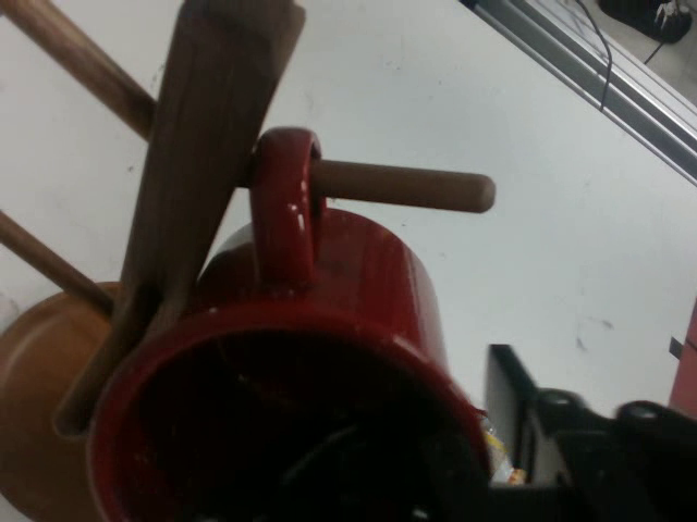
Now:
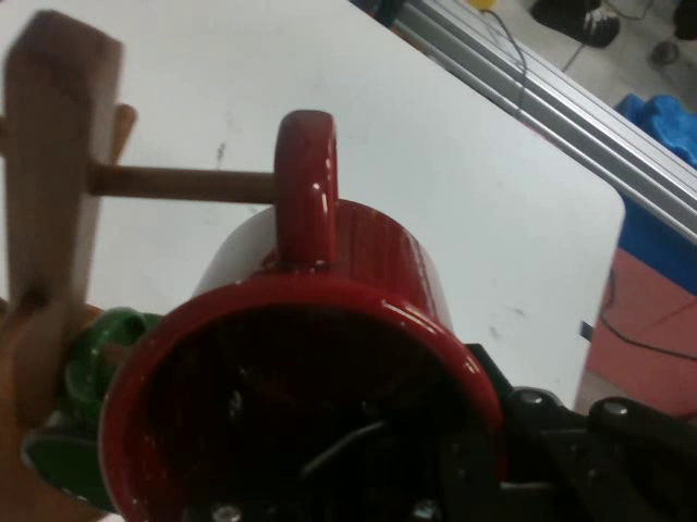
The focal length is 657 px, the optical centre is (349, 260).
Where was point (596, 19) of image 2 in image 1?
[667, 12]
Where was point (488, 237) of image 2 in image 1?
[572, 241]
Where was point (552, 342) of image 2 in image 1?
[639, 358]
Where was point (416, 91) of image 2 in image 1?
[499, 82]
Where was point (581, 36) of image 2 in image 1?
[649, 30]
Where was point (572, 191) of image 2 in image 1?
[661, 195]
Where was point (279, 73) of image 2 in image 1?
[357, 58]
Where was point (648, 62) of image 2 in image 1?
out of view
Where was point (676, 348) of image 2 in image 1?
out of view
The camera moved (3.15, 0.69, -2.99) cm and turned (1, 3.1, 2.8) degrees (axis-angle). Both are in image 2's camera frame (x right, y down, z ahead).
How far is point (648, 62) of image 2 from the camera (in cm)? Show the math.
In image 1: out of view, so can't triangulate
Depth: about 241.3 cm
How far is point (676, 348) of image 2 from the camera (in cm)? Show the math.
In image 1: out of view, so can't triangulate
Depth: about 137.6 cm
